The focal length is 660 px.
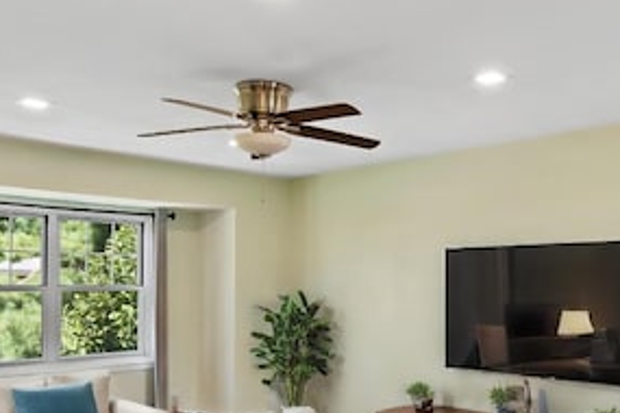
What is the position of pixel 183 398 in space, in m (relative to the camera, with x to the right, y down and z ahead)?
(-1.21, 1.88, 6.31)

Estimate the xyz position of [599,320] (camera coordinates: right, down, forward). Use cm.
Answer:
(184, 72, 399)

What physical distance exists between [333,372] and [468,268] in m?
1.80

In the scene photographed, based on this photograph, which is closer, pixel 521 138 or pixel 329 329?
pixel 521 138

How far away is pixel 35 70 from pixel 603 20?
101 inches

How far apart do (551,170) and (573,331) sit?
44.2 inches

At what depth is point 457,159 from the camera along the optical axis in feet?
16.7

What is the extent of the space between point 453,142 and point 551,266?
114cm

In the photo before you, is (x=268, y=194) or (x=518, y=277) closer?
(x=518, y=277)

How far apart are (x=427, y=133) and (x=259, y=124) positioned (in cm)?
156

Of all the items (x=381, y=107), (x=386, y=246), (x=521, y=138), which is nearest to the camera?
(x=381, y=107)

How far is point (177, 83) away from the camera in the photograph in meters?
3.53

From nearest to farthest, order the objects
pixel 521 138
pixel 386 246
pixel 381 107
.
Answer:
pixel 381 107, pixel 521 138, pixel 386 246

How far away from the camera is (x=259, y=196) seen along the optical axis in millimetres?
6326

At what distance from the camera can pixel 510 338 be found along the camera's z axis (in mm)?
4454

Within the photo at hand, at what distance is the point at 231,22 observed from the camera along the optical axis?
2.74 meters

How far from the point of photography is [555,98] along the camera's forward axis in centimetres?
364

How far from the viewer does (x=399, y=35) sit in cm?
283

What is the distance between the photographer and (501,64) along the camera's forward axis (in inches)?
123

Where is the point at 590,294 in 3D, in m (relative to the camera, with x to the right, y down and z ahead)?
(1.80, 0.56, 4.05)

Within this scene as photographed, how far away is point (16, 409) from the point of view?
4.22 m

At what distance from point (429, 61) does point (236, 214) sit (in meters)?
3.30

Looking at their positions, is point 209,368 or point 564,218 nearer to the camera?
point 564,218
